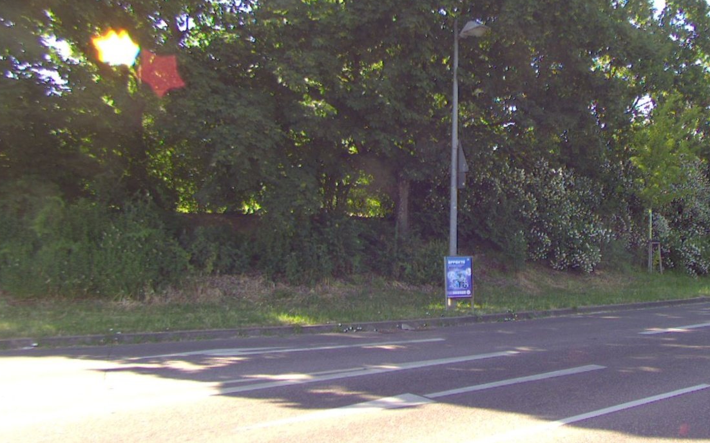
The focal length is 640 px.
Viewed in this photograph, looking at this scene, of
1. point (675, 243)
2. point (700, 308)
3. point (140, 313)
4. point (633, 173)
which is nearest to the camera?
point (140, 313)

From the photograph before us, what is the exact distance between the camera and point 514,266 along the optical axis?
1864 centimetres

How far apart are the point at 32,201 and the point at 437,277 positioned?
9622 millimetres

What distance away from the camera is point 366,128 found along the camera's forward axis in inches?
585

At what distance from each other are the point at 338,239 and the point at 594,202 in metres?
10.9

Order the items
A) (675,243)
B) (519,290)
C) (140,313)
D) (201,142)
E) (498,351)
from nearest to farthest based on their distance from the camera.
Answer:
(498,351) < (140,313) < (201,142) < (519,290) < (675,243)

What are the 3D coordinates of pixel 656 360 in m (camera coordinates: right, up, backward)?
(4.00, -1.77, -8.06)

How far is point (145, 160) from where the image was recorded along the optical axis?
56.6 feet

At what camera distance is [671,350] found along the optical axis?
8864 millimetres

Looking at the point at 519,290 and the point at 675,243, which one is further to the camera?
the point at 675,243

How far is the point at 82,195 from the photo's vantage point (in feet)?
54.0

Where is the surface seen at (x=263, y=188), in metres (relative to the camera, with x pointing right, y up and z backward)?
(-2.14, 0.73, -15.65)

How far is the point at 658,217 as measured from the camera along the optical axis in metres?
24.9

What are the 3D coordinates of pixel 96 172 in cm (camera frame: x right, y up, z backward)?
(-580, 106, -1532)

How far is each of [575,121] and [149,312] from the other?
10535mm

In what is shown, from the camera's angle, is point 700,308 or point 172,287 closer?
point 172,287

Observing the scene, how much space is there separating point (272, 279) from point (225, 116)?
376cm

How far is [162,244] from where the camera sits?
13936mm

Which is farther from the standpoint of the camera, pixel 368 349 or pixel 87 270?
pixel 87 270

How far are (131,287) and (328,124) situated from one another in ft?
17.3

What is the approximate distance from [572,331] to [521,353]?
2.66m

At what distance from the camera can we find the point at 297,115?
46.1ft

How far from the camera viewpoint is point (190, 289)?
13.9 m
